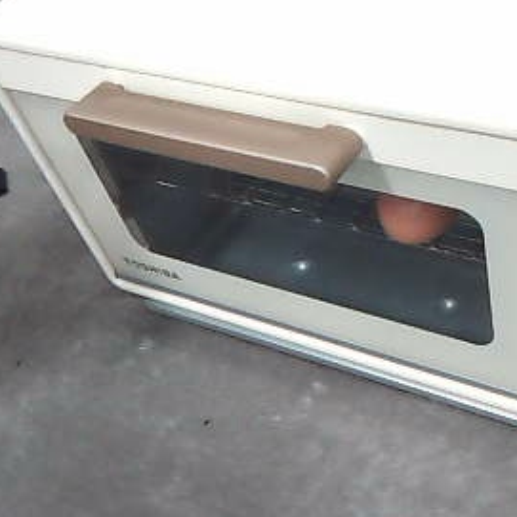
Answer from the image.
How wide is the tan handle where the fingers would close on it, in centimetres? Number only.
2.4
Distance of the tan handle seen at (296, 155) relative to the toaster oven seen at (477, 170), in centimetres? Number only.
6.9
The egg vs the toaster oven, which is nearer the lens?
toaster oven
